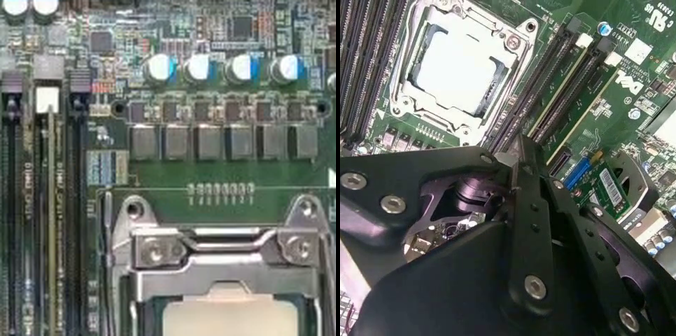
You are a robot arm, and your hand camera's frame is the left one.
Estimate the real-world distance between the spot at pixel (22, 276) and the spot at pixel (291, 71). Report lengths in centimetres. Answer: 10.6 cm or so.
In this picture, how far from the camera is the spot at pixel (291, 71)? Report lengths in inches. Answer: It's 8.6 in away.
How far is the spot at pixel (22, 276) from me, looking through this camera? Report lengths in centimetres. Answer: Around 20.7 cm.
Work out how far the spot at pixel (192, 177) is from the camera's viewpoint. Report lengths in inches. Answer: 8.6 in.
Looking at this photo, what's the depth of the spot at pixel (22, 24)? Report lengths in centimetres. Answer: It's roughly 20.7 cm from the lens.
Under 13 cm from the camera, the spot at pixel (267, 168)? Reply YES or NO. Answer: NO
